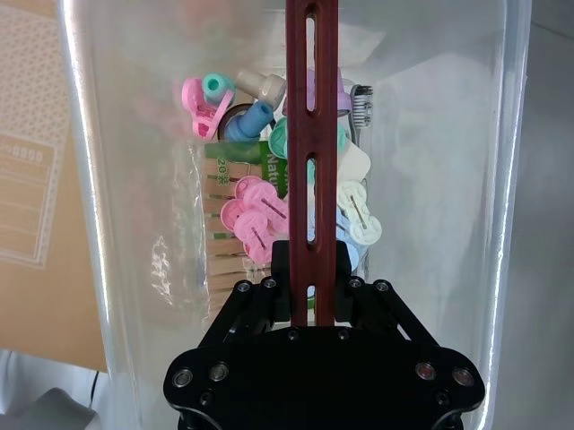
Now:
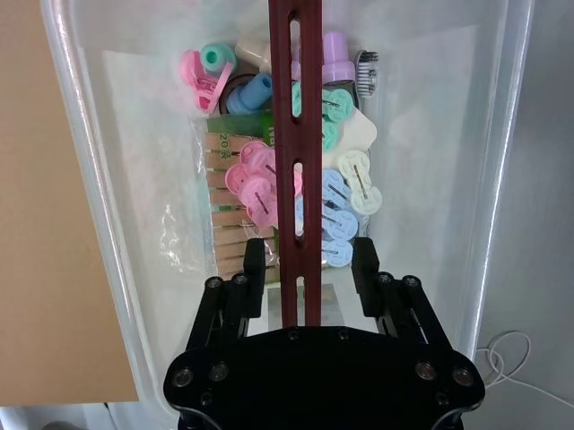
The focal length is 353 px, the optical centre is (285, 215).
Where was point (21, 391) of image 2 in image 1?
[56, 353]
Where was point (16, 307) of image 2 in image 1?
[90, 276]
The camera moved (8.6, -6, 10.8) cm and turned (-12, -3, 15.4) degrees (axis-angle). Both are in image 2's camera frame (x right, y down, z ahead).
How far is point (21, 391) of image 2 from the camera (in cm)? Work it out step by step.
Same point in image 1: (56, 353)
Lens distortion: small
Corrected for the turn = (56, 353) rotated by (12, 3, -15.4) degrees = (127, 318)
Parallax in x = 127 - 21 = 106 px
Pixels from centre = 127 - 285 = -158 px
Depth = (focal length × move right - pixels from centre × move ahead) / parallax = (353 × 8.6 - (-158) × 10.8) / 106 = (3035.8 - (-1706.4)) / 106 = 4742.2 / 106 = 44.7 cm
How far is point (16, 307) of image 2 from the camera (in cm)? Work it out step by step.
Same point in image 1: (90, 276)
Lens distortion: small
Corrected for the turn = (90, 276) rotated by (12, 3, -15.4) degrees = (130, 246)
Parallax in x = 130 - 16 = 114 px
Pixels from centre = 130 - 285 = -155 px
Depth = (focal length × move right - pixels from centre × move ahead) / parallax = (353 × 8.6 - (-155) × 10.8) / 114 = (3035.8 - (-1674)) / 114 = 4709.8 / 114 = 41.3 cm
